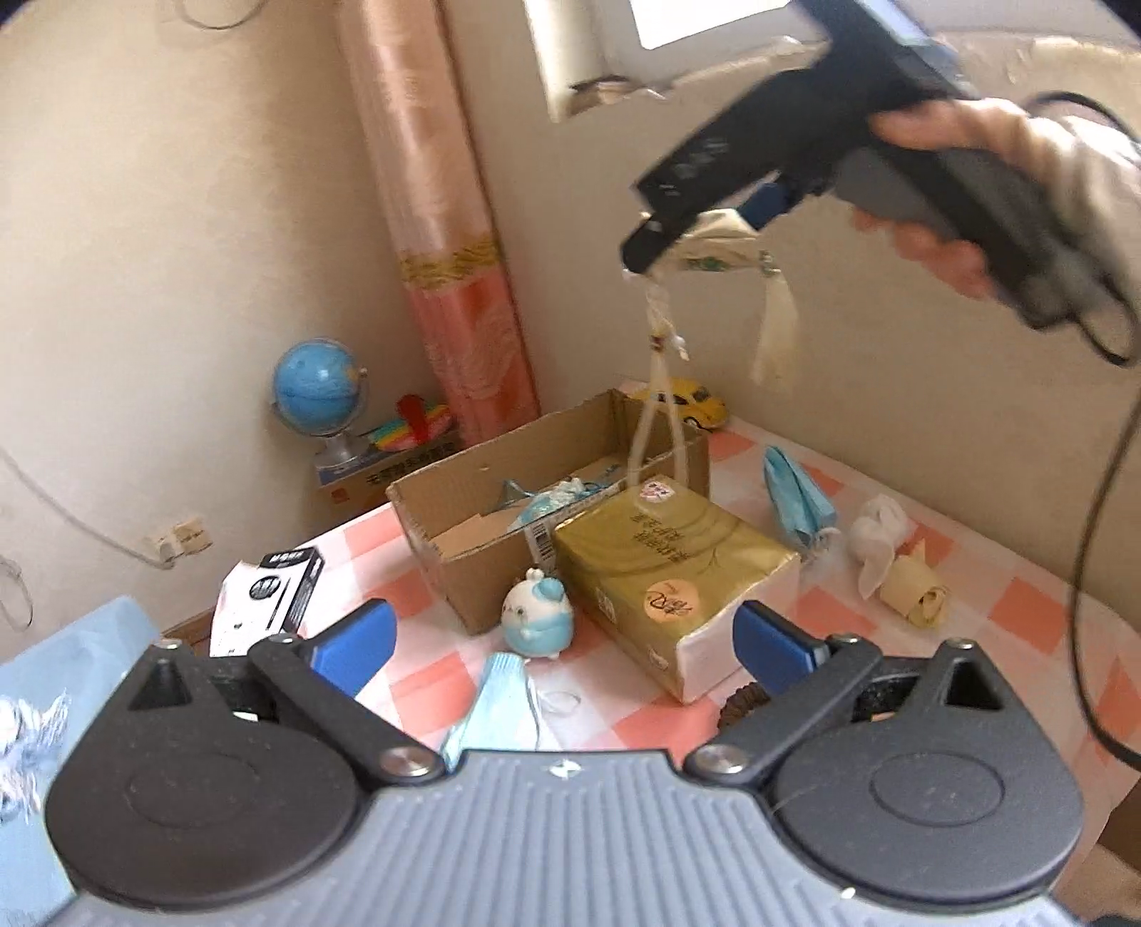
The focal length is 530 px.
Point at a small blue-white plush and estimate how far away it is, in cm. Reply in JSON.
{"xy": [536, 616], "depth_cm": 31.0}
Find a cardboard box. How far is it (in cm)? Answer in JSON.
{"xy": [473, 565], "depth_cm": 33.2}
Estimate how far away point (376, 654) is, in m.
0.125
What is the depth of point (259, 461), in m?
1.168
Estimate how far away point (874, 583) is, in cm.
28.4
